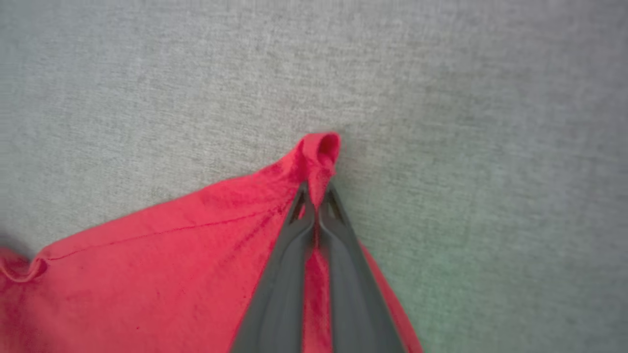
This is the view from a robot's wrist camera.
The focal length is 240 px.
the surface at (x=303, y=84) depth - 0.095 metres
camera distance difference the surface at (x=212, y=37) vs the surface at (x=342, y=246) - 0.033 metres
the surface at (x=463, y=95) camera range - 0.083 metres
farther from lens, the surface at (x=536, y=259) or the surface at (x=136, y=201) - The surface at (x=136, y=201)
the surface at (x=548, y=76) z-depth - 0.078 metres
